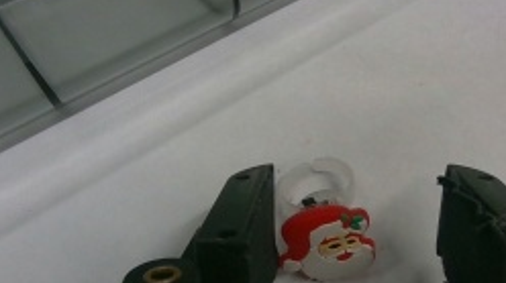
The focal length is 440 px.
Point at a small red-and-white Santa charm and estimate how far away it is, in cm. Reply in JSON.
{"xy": [331, 249], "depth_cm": 10.1}
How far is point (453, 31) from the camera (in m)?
0.156
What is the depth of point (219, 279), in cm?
7.1
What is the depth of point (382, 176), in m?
0.128
